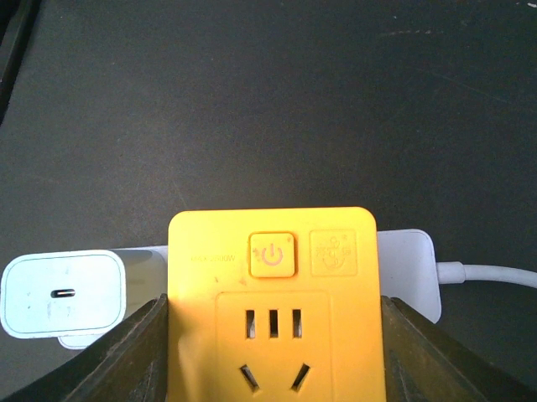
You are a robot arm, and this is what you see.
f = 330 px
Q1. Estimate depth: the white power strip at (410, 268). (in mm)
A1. It's roughly 149mm from the lens.

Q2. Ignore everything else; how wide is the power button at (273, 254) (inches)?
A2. That'd be about 0.5in.

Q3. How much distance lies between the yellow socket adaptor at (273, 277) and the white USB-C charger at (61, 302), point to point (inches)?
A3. Around 2.9in, point to point.

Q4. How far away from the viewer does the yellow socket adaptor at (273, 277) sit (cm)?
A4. Somewhere near 9.0cm.

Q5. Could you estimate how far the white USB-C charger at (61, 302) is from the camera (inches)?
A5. It's about 4.3in away.

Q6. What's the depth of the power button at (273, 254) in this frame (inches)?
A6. 3.6in.

